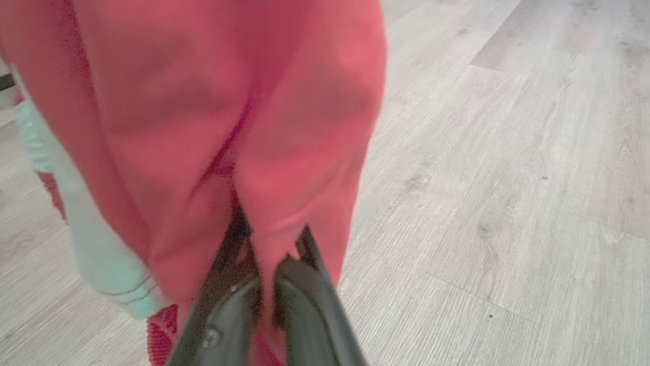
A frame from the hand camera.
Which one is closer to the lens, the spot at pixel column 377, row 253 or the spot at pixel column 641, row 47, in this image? the spot at pixel column 377, row 253
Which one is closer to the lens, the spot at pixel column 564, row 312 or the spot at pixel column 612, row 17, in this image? the spot at pixel column 564, row 312
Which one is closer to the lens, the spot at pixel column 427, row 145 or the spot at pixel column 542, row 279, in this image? the spot at pixel column 542, row 279
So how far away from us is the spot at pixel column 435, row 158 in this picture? ~108.3 centimeters
